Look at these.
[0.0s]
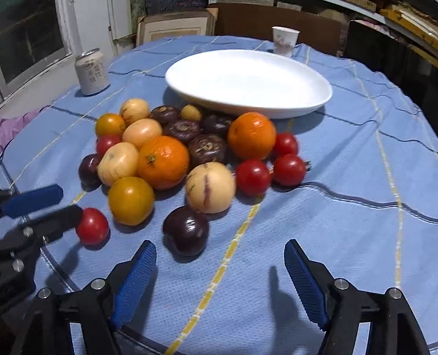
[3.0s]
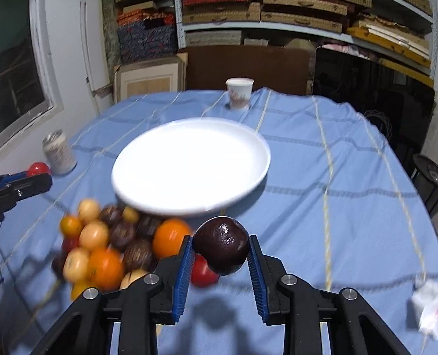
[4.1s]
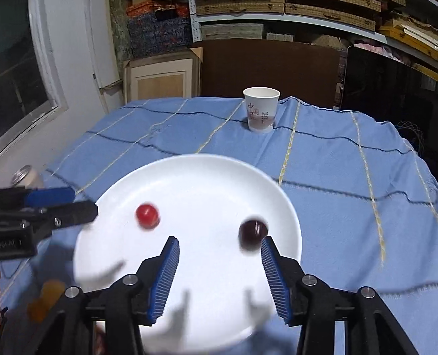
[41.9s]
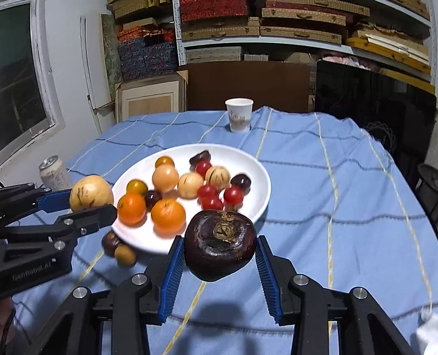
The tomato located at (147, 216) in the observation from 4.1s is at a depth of 23.1 cm.
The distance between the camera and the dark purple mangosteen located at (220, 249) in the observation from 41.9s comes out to 10.1 cm.
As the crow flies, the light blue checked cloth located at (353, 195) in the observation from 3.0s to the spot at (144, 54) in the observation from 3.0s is 174.0 cm.
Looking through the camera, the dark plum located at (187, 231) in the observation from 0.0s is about 12.7 cm away.
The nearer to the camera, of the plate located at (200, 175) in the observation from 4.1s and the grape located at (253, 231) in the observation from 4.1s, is the grape.
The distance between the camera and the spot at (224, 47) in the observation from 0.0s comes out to 51.7 cm.
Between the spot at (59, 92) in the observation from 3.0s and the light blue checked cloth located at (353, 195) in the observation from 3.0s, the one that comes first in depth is the light blue checked cloth located at (353, 195) in the observation from 3.0s.
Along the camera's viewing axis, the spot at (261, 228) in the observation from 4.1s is 20.3 cm out.
